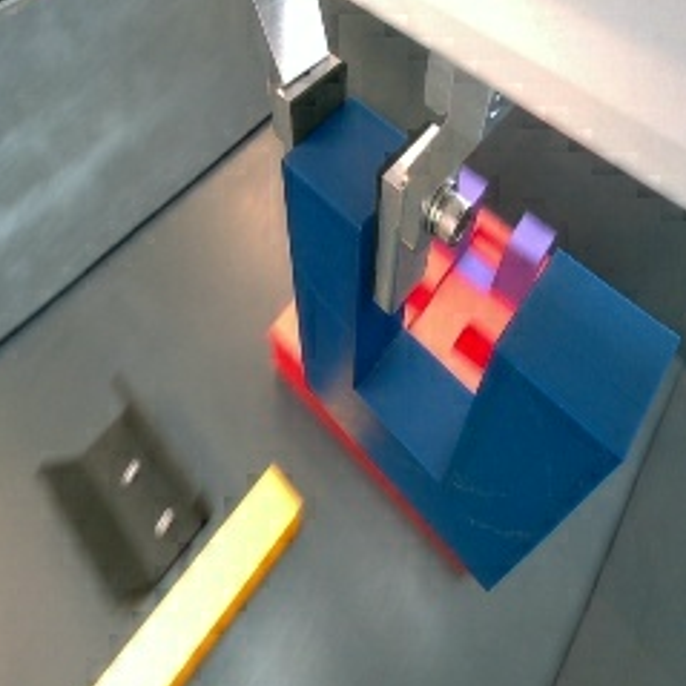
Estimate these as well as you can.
In the actual world, the point at 285,601 is how far from the point at 325,130? Measure in inches. Answer in JSON. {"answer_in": 12.4}
In the actual world, the point at 64,322 is how far from the point at 213,4? Measure in inches. Answer in JSON. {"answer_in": 13.8}
In the actual world, the point at 477,190 is how far from the point at 549,500? Measure in inches. Answer in JSON. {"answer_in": 13.3}
Depth to the point at 549,500, please. Measure in inches. Answer in JSON. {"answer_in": 4.4}
Check: the point at 70,354 nearer than 44 in to camera? Answer in JSON. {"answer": true}
Is distance camera to the point at 64,322 smaller than 40 in? Answer in JSON. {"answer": true}
As seen in the photo, which lies farther from the camera: the point at 325,130 or the point at 285,601? Answer in JSON. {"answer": "point at 285,601"}
